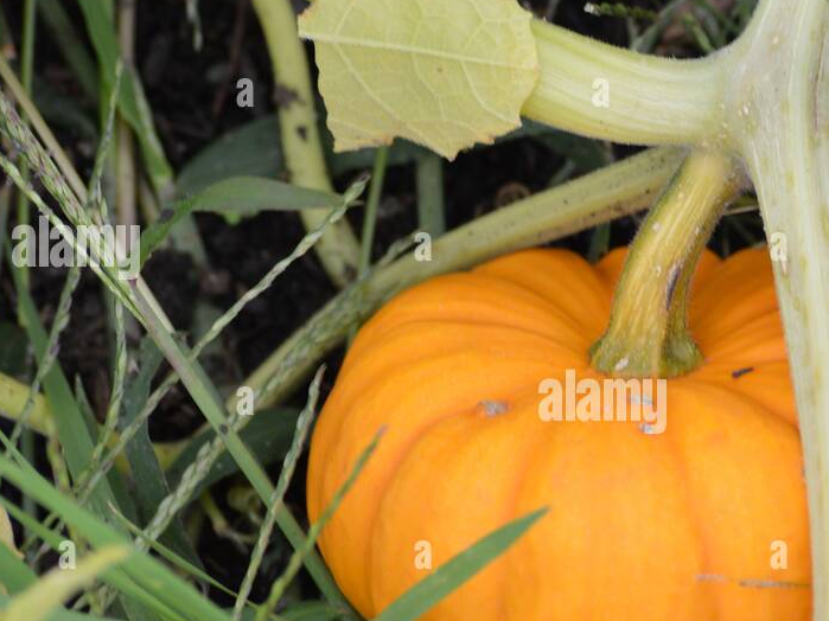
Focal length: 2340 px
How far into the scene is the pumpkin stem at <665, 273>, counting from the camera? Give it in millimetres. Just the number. 387
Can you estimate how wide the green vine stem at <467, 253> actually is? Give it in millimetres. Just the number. 7
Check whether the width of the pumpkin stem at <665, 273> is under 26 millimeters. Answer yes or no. Yes
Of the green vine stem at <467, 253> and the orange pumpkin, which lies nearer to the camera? orange pumpkin
